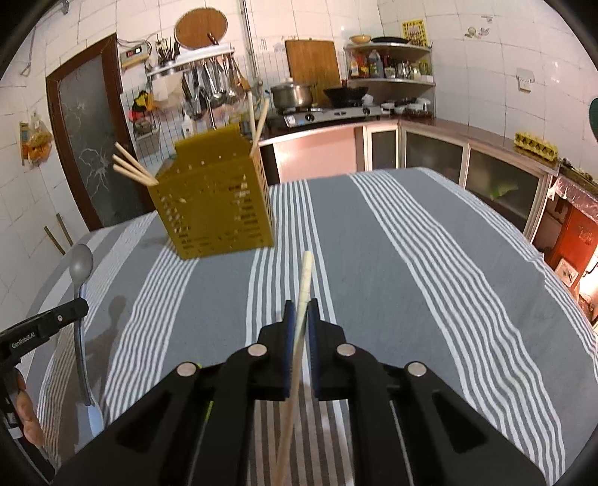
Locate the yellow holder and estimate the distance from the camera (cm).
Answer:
(213, 213), 28.2 cm

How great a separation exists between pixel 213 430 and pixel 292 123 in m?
1.275

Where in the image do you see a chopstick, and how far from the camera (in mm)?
[306,273], 137 mm

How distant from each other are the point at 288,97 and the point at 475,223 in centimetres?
125.2

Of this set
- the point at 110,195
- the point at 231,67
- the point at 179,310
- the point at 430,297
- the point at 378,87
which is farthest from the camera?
the point at 378,87

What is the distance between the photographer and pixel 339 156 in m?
1.340

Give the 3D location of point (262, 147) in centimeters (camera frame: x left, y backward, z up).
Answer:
(20.1, -114.3, 52.5)

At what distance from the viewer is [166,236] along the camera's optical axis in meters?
0.385

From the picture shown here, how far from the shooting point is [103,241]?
42.5cm

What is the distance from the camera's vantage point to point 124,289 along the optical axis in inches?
11.06

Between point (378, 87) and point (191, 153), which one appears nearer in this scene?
point (191, 153)

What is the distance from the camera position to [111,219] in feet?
4.347

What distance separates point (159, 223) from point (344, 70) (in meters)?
1.900

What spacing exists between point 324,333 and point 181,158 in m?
0.330

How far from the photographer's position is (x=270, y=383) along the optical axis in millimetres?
63

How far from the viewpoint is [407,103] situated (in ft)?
5.098

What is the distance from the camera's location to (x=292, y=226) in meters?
0.347

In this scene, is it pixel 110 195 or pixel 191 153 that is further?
pixel 110 195

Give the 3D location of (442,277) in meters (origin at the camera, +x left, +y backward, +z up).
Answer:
(-0.156, -0.215, -0.035)

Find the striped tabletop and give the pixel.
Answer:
(411,280)
